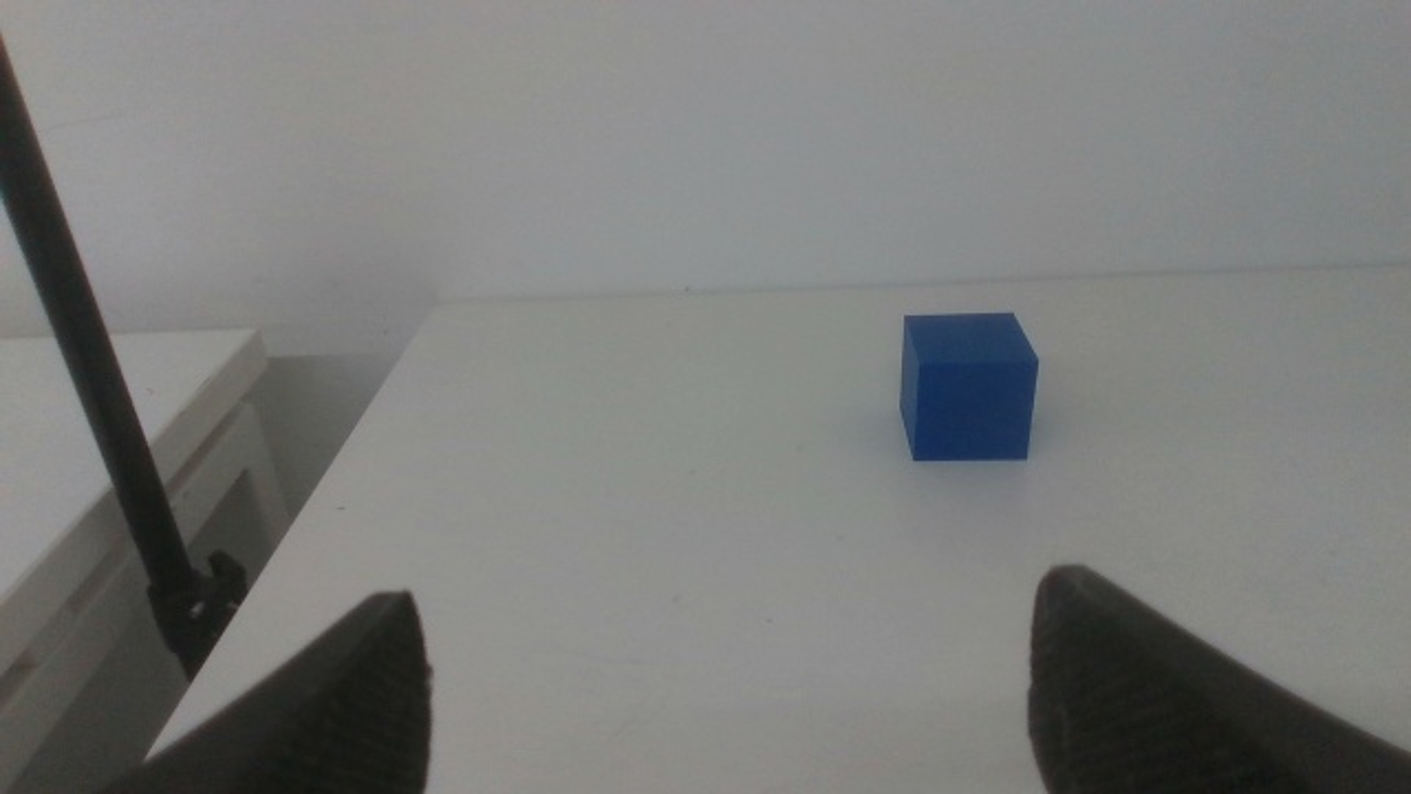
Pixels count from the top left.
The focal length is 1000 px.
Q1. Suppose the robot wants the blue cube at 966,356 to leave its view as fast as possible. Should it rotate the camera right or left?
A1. left

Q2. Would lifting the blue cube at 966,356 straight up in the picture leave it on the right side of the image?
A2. yes

